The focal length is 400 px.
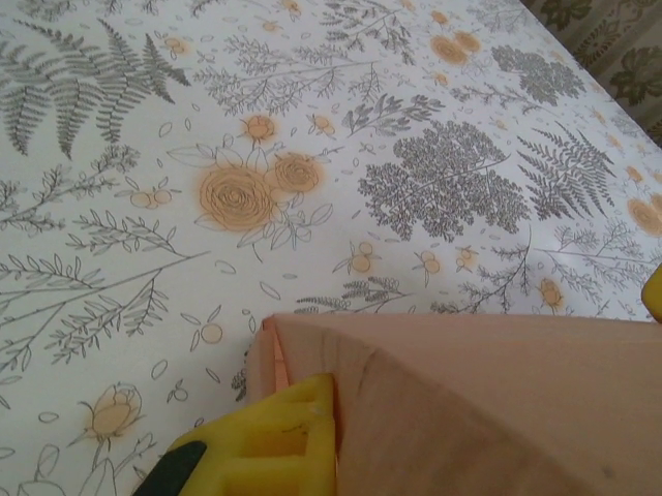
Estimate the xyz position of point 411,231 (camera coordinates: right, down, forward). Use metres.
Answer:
(0.048, -0.010, 0.254)

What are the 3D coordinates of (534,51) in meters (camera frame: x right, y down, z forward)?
(0.229, -0.227, 0.457)

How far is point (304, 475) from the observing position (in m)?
0.061

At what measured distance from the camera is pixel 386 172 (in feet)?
0.894

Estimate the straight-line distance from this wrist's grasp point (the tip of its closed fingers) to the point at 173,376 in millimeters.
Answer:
103

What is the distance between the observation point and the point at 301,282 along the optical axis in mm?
209

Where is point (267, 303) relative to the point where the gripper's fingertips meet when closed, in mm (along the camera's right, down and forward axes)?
(-35, -8, 104)

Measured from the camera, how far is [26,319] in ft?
0.520

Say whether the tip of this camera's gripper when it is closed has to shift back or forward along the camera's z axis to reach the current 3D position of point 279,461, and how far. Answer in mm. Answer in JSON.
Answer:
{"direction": "back", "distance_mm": 34}

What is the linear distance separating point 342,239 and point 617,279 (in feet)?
0.740

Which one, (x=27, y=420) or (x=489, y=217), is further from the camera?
(x=489, y=217)

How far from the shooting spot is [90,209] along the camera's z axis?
0.189 meters

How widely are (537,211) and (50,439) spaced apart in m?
0.324

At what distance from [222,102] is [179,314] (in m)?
0.141

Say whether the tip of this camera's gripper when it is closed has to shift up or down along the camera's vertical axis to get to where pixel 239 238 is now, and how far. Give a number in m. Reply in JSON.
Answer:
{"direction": "up", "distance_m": 0.040}

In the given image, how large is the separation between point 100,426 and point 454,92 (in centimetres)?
34.7

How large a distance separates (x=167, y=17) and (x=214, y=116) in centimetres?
9.2

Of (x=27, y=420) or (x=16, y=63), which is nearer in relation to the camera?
(x=27, y=420)

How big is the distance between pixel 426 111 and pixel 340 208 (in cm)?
13.8

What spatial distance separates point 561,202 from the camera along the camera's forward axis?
12.94 inches

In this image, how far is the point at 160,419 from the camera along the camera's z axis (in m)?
0.158

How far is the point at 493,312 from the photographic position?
0.805ft

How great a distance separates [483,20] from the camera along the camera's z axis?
0.450m

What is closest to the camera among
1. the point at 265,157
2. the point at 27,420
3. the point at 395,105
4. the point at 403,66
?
the point at 27,420

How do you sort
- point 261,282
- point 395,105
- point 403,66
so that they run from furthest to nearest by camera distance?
point 403,66 > point 395,105 > point 261,282

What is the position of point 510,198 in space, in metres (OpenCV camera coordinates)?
(0.134, -0.038, 0.307)

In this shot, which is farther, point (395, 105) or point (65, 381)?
point (395, 105)
